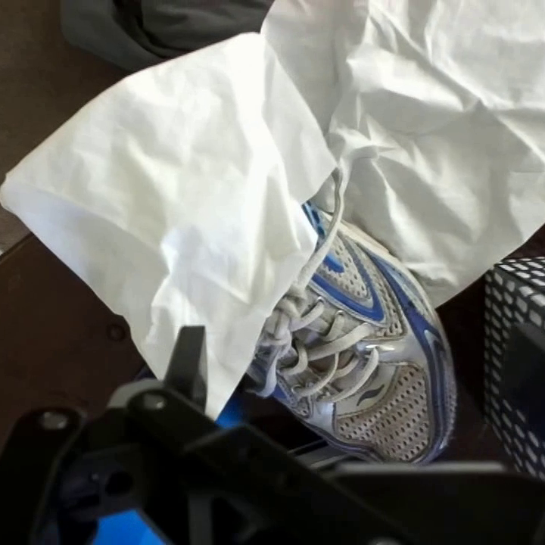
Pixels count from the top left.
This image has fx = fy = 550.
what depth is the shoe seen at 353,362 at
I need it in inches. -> Maybe 11.5 in.
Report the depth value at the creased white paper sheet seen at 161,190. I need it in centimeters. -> Depth: 21.2 cm.
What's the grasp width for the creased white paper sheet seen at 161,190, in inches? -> Just about 4.6 in.
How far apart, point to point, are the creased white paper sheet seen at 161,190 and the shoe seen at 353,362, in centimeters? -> That's roughly 14.3 cm.
